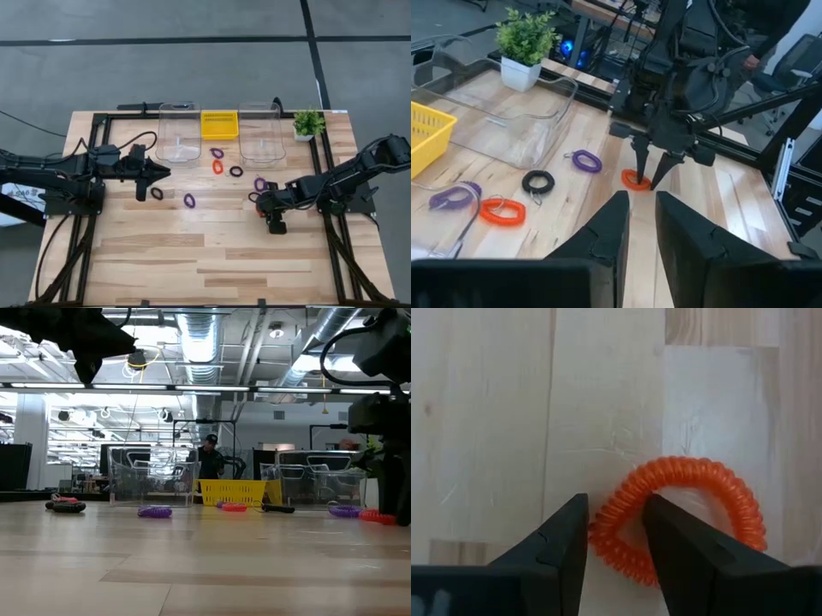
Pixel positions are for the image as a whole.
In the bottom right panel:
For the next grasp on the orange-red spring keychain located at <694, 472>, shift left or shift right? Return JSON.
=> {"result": "right"}
